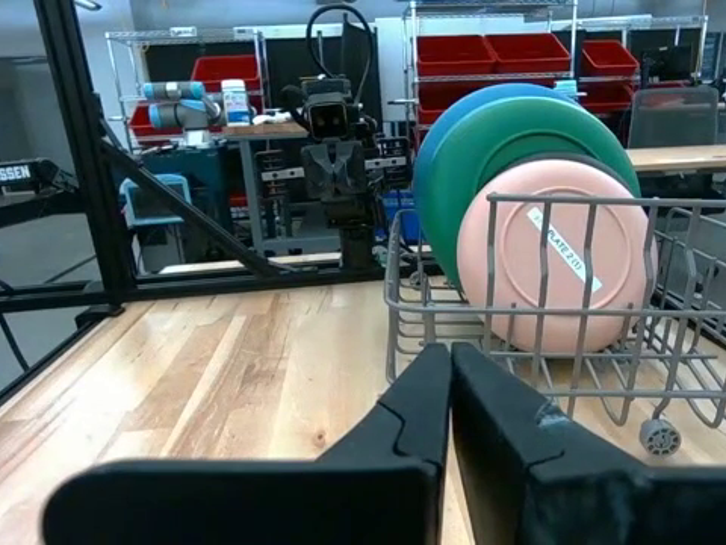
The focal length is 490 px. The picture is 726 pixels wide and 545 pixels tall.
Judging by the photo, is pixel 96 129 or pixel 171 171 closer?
pixel 96 129

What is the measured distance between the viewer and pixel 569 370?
453 millimetres

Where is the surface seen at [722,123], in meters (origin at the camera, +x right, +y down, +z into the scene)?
(2.094, -0.870, 2.689)

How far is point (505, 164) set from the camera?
50.6 centimetres

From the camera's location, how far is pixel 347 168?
1.866 ft

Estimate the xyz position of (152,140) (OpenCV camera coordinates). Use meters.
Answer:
(-1.090, -0.688, 2.640)

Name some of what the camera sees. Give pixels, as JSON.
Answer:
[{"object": "pink plate", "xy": [551, 273]}]

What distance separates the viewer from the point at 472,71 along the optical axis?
3356 millimetres

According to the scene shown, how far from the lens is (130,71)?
377.2cm

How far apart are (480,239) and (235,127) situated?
216.5 cm

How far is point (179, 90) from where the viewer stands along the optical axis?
7.939ft

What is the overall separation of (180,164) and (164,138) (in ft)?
0.621

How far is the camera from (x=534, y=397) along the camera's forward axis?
0.075 metres

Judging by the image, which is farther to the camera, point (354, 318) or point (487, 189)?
point (354, 318)

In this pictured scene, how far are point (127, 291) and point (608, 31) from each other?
4.628 m

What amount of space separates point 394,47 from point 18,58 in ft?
9.713

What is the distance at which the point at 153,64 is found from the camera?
3.729 metres

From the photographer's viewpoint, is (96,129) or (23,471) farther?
(96,129)
